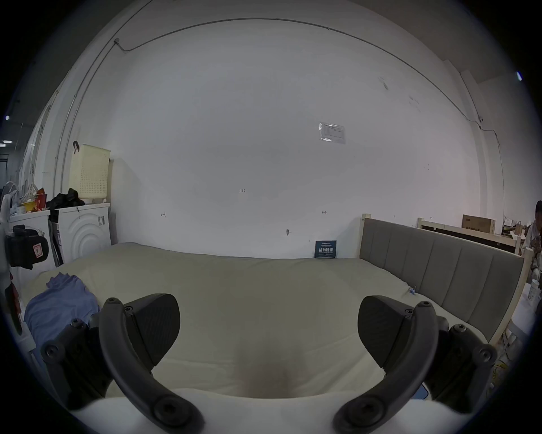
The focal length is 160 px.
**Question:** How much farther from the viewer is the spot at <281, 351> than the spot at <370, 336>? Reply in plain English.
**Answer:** 27.4 centimeters, approximately.

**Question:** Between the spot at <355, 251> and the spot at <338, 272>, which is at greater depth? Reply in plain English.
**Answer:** The spot at <355, 251> sits farther back.

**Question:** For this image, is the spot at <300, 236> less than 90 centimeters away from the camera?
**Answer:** No

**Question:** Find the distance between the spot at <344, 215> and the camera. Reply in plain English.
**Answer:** 117.3 centimeters or so.

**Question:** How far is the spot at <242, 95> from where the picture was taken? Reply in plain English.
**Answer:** About 102.7 centimeters from the camera.

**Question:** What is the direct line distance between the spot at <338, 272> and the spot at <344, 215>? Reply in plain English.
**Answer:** Around 50.2 centimeters.

